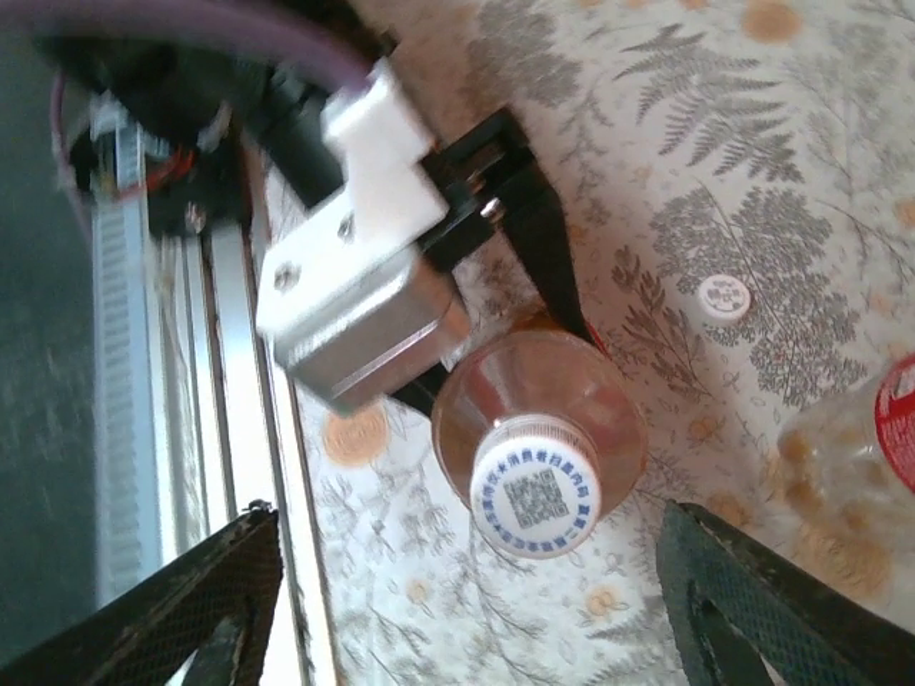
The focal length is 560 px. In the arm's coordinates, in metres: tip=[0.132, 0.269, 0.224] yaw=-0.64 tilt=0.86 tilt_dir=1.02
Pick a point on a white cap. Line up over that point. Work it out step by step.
White cap: at (535, 485)
Going straight down, the gripper lands at: (485, 544)
Offset right in the picture ≈ 0.011 m
Offset up in the picture ≈ 0.012 m
Picture right, in the arm's axes = (cos(yaw), sin(yaw)) = (cos(-0.64), sin(-0.64)) = (0.802, -0.597)
Picture up, in the arm's axes = (-sin(yaw), cos(yaw)) = (0.597, 0.802)
Move = offset right × picture right + offset up × picture up = 0.011 × (0.802, -0.597) + 0.012 × (0.597, 0.802) = (0.016, 0.003) m
Goal = tip + move = (0.132, 0.269) + (0.016, 0.003) = (0.148, 0.272) m
Length of the move = √(0.016² + 0.003²) = 0.016 m
Lined up to begin with (within 0.02 m)? 0.016 < 0.02, so yes
